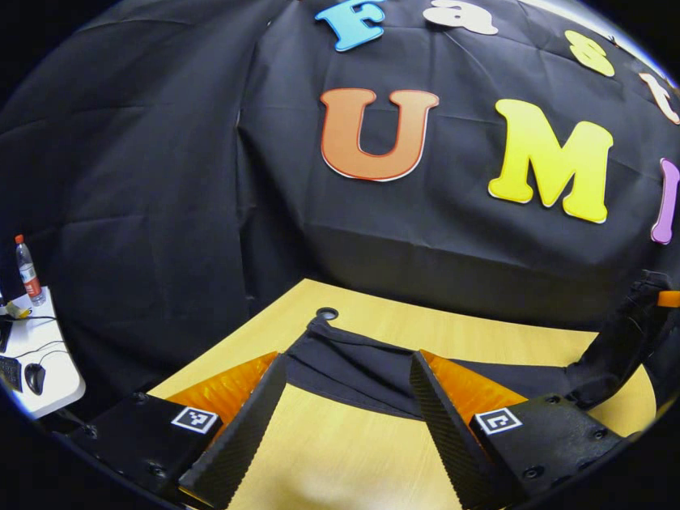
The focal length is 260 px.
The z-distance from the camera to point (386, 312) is 23.6 inches.
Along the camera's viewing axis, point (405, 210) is 23.4 inches out.
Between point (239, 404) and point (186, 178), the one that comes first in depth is point (239, 404).
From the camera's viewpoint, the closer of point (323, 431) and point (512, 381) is point (323, 431).
